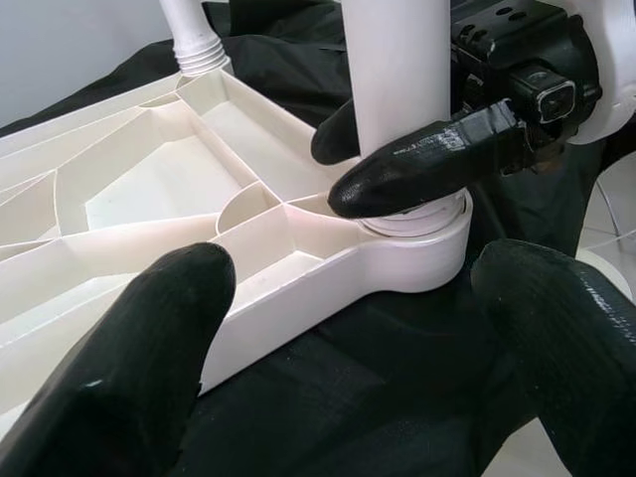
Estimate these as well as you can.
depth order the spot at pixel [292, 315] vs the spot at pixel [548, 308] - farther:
the spot at pixel [292, 315]
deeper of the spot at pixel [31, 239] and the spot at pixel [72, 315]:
the spot at pixel [31, 239]
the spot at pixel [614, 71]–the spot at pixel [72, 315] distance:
18.5 cm
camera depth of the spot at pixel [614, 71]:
12.6 cm
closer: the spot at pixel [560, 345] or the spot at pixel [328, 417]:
the spot at pixel [560, 345]
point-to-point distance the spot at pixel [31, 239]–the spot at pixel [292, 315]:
15.2 cm
